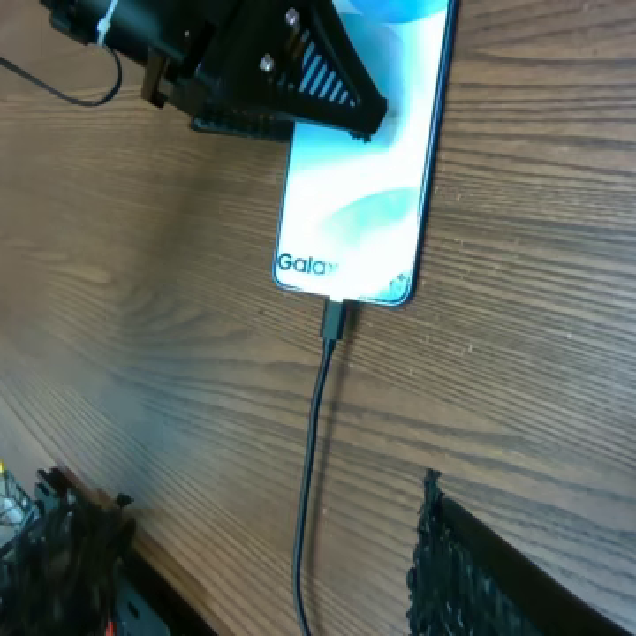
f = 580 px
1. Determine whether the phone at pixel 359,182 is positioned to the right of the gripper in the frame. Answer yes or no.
Yes.
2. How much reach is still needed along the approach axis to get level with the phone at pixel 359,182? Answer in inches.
Something like 9.0 in.
